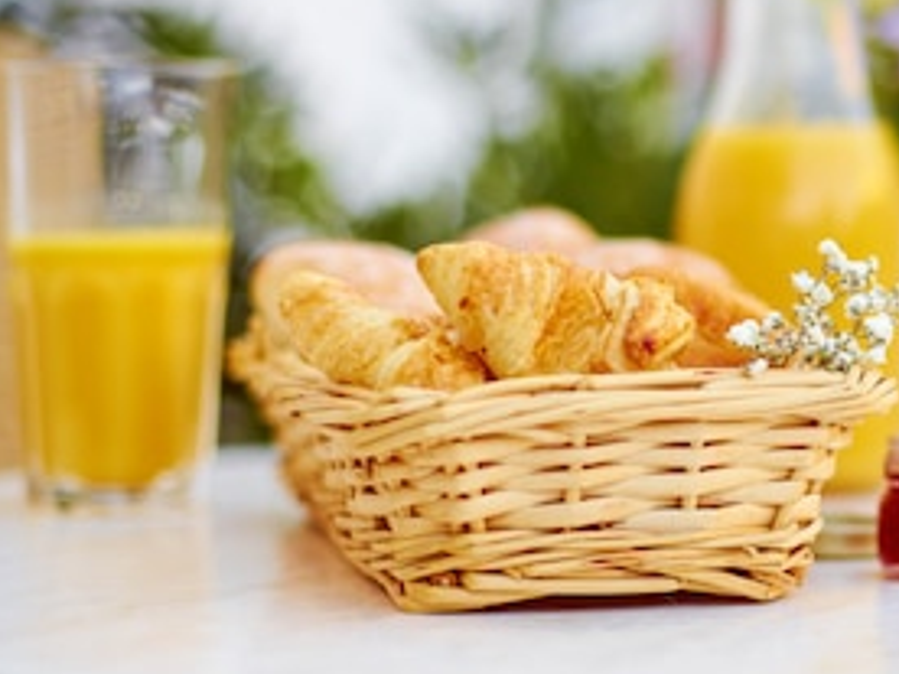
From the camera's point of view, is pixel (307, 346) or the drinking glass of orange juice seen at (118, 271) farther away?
drinking glass of orange juice seen at (118, 271)

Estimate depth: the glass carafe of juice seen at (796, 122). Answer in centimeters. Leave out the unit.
128.2

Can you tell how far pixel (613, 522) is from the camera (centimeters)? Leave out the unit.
101.6

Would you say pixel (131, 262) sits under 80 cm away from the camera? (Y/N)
N.

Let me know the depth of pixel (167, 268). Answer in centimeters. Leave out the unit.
125.1

